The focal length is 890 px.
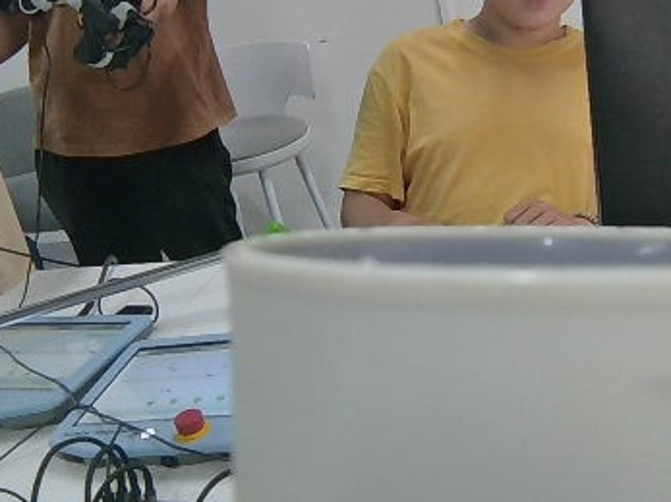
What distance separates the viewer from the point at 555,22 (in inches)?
53.82

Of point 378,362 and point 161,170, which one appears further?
point 161,170

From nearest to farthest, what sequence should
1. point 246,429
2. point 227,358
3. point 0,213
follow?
point 246,429 < point 227,358 < point 0,213

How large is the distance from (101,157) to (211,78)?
26.9cm

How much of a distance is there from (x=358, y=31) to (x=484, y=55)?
1.13 m

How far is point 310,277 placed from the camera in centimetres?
12.0

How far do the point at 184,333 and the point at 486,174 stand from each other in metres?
0.52

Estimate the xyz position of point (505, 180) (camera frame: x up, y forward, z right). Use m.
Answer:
(0.111, 1.384, 0.267)

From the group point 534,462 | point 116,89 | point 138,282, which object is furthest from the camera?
point 116,89

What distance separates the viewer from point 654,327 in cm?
11.6

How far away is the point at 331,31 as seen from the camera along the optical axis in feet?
8.22

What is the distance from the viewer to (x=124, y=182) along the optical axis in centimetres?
184.9

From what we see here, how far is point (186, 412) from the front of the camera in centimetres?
94.4

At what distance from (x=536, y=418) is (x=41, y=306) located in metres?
1.25

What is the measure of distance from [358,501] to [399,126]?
1.39 meters

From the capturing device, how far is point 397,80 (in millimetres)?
1480

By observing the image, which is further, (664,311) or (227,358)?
(227,358)

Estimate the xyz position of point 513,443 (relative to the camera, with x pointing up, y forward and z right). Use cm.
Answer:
(-2.4, 11.1, 2.2)

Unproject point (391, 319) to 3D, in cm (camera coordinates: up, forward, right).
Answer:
(-0.9, 11.3, 0.7)

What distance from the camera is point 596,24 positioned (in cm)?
49.7

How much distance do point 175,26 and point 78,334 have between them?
761mm

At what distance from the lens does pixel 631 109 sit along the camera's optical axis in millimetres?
517

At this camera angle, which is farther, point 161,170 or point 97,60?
point 161,170
